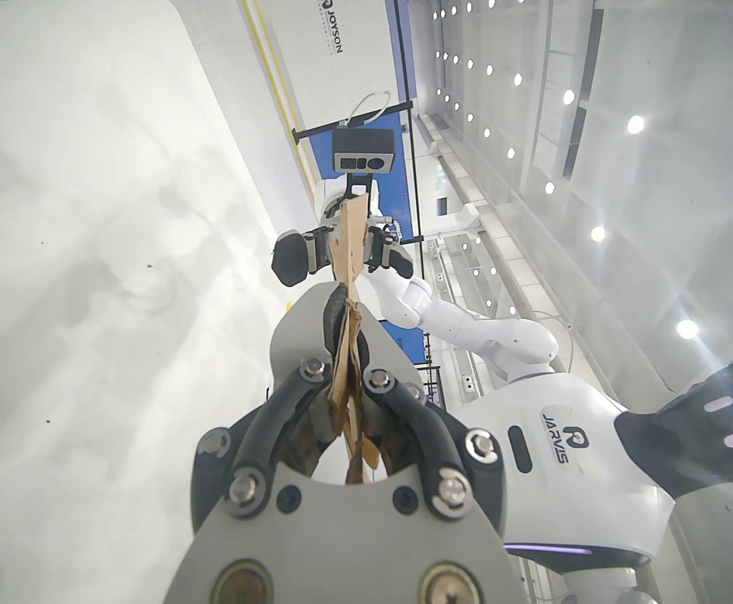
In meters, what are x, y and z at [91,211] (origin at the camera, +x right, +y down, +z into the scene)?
(-0.258, -0.095, 0.257)

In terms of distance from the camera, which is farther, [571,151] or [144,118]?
[571,151]

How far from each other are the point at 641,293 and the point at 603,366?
1.376 metres

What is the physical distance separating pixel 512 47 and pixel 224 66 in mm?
5527

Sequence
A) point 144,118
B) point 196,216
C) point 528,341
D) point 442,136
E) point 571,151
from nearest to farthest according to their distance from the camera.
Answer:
point 144,118 → point 196,216 → point 528,341 → point 571,151 → point 442,136

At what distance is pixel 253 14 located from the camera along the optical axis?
204.9 cm

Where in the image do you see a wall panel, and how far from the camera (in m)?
[344, 63], 2.269 m

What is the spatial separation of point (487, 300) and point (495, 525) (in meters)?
6.584

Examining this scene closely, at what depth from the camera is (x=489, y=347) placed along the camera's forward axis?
60.4cm

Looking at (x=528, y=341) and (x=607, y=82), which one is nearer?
(x=528, y=341)

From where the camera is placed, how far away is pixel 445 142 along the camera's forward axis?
658.3cm

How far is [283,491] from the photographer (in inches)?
2.40

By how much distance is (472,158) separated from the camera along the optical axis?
641.3cm

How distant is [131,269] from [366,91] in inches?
113.12

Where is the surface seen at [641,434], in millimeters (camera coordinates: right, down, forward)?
(449, 198, 384)

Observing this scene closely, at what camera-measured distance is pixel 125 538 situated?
0.783ft

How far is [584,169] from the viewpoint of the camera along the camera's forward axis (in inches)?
152.68

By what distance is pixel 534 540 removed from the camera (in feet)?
1.159
